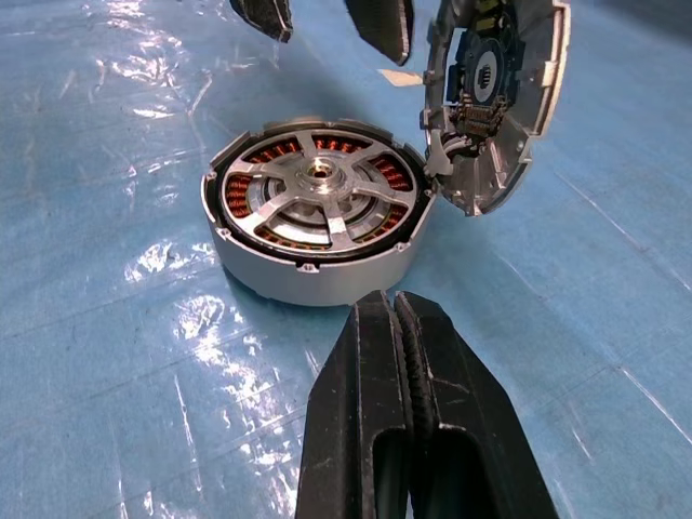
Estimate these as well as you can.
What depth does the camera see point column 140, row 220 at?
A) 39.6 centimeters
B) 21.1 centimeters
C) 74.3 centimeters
B
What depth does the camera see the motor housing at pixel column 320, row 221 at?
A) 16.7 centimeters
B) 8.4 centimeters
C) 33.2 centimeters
A
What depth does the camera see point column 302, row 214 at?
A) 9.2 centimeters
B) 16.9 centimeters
B
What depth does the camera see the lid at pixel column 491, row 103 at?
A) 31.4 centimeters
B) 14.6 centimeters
B
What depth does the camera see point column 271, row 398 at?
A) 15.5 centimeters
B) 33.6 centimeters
A
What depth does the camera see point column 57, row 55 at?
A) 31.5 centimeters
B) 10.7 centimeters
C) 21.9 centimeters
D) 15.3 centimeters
A
